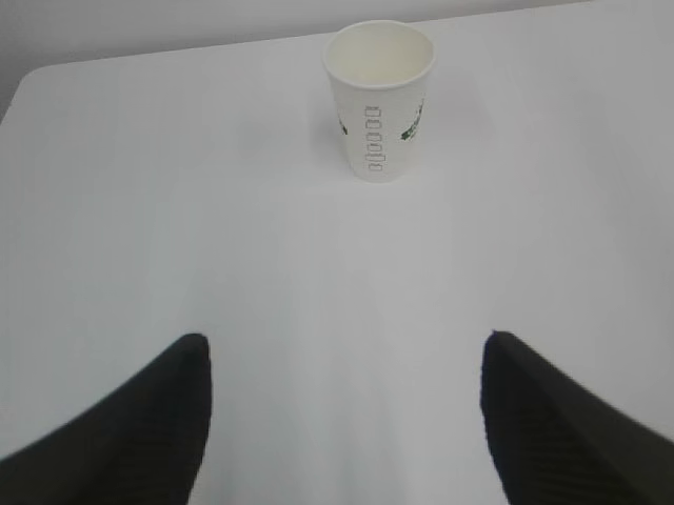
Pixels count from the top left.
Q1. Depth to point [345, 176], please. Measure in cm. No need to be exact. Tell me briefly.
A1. Looking through the camera, point [345, 176] is about 49 centimetres away.

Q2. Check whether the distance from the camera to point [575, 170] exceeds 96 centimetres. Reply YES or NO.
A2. NO

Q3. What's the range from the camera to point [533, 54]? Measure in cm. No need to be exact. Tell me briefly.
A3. The distance between the lens and point [533, 54] is 58 centimetres.

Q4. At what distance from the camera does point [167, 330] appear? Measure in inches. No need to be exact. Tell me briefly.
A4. Along the camera's viewing axis, point [167, 330] is 16 inches out.

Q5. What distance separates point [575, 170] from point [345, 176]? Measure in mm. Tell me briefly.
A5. In the real scene, point [575, 170] and point [345, 176] are separated by 206 millimetres, point to point.

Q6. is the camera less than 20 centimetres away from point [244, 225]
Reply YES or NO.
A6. NO

